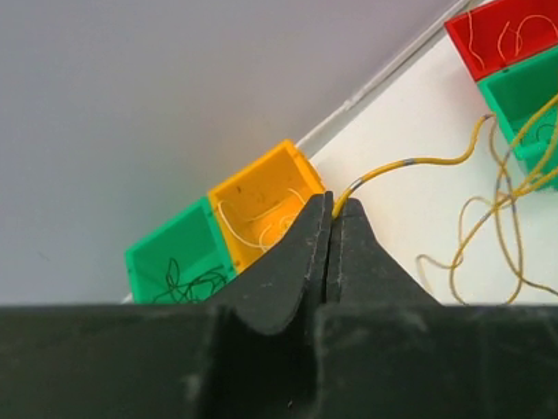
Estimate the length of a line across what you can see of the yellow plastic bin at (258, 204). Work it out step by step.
Physical size ≈ 12.2 cm
Edges: (222, 233), (315, 171)
Apparent size = sqrt((315 - 222)^2 + (233 - 171)^2) = 112 px
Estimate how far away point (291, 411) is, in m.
0.060
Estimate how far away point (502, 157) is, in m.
0.610
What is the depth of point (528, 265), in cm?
51.8
